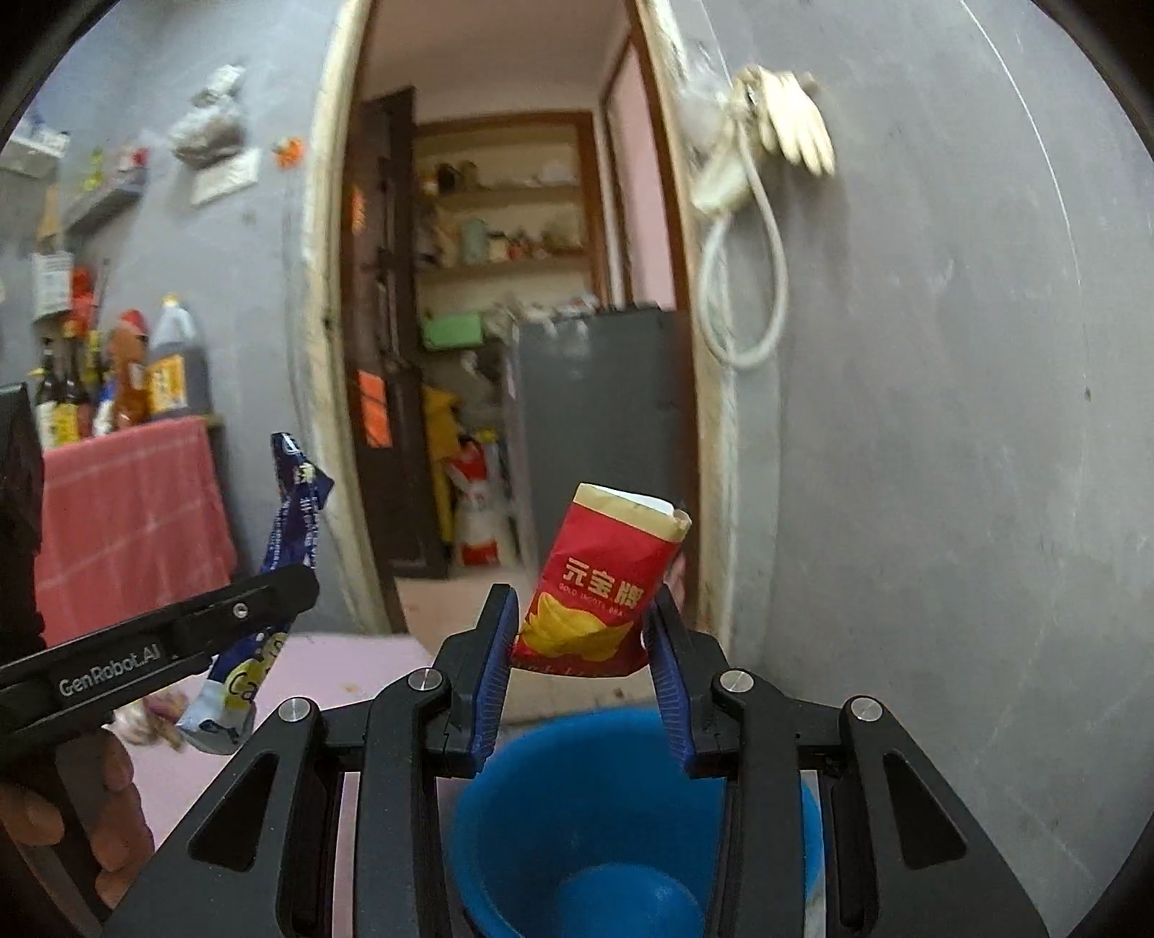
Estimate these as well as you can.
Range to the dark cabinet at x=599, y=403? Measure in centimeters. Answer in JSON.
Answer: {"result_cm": 112.6}
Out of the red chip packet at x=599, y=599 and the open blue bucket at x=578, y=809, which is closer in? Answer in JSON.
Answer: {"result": "red chip packet"}
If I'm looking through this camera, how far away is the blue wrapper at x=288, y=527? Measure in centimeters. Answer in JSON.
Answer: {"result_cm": 14.5}
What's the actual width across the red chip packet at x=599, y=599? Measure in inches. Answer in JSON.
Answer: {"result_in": 0.9}
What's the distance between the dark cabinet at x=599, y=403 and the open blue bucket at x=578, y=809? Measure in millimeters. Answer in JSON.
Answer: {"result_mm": 933}
